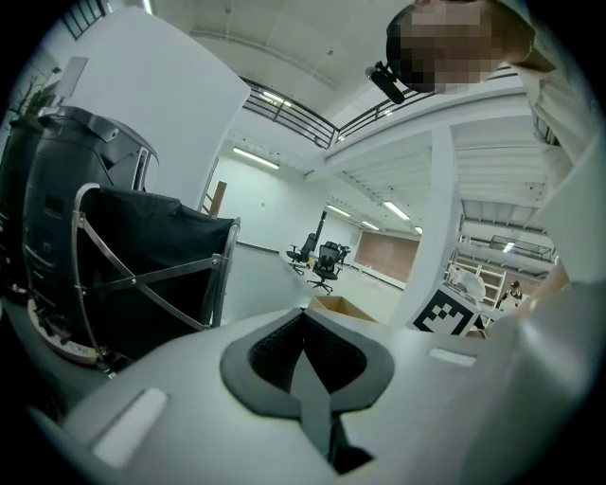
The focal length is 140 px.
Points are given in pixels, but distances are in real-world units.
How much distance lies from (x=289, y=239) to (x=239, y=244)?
148.3 centimetres

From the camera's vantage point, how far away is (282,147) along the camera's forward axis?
2616 millimetres

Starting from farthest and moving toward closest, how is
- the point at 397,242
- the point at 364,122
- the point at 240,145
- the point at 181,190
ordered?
1. the point at 397,242
2. the point at 240,145
3. the point at 364,122
4. the point at 181,190

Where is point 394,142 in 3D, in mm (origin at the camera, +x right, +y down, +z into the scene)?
(1215, -1293, 1490)

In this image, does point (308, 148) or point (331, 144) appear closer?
point (308, 148)

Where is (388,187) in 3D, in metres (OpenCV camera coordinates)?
(2.150, -1.322, 3.154)

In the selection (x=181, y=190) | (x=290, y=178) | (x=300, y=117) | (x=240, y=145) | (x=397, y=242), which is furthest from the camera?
(x=397, y=242)

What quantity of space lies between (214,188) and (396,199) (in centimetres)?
495.1

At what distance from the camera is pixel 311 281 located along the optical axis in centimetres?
327.4

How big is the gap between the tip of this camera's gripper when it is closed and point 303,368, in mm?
1038

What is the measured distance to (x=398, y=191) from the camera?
315.2 cm

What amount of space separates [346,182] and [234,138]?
3003 millimetres

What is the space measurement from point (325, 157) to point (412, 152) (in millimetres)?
1808

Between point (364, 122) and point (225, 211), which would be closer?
point (364, 122)

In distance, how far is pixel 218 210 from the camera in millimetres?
2350

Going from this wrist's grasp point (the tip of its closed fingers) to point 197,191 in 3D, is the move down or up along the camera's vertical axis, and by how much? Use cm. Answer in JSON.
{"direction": "up", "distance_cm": 43.3}

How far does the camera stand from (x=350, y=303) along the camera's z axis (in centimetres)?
138.5

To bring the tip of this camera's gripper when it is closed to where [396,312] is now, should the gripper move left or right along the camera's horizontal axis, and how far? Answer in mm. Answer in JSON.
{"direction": "right", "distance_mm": 829}

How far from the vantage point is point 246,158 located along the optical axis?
3406 mm

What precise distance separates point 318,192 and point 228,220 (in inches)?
153.58

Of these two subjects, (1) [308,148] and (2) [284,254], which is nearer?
(1) [308,148]

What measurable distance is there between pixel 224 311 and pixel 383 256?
5.676m

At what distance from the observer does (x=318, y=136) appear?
2937mm

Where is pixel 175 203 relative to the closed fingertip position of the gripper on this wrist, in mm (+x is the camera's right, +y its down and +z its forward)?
(-883, -305, 666)

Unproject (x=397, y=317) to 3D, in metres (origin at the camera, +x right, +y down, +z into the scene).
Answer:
(0.841, 0.699, 1.047)

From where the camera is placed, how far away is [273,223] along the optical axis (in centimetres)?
405.8

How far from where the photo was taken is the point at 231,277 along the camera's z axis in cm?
175.7
